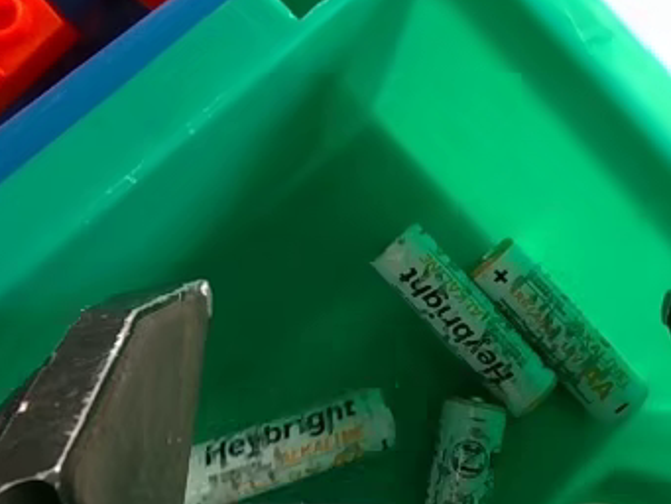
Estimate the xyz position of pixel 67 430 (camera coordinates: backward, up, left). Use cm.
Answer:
(-6.2, -1.4, 2.1)

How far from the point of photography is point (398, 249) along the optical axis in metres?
0.179

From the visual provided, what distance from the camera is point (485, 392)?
182 mm

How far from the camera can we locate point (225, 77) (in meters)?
0.114

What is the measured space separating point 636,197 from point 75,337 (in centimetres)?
9.1

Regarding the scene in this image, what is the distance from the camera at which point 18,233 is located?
10.9 centimetres

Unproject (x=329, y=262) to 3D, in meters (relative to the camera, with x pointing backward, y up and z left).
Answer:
(-0.185, -0.003, 0.001)

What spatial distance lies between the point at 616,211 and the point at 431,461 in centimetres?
7.4

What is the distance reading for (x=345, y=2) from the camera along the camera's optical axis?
11.4 centimetres

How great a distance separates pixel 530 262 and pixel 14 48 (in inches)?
4.73

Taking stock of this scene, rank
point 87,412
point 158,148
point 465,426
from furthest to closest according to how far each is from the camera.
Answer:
point 465,426 → point 158,148 → point 87,412

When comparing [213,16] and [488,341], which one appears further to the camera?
[488,341]

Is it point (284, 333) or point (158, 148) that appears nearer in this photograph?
point (158, 148)

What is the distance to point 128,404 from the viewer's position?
0.071m

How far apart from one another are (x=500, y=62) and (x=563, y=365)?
77 mm

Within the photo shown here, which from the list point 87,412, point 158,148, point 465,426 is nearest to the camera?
point 87,412

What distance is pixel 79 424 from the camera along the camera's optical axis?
6.3cm

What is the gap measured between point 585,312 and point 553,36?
0.080m

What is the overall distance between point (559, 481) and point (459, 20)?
0.105 m

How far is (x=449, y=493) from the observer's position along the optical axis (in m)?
0.168

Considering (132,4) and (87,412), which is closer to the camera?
(87,412)

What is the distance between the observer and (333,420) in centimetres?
17.8

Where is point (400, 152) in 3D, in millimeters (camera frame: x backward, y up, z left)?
(-185, 23, -16)
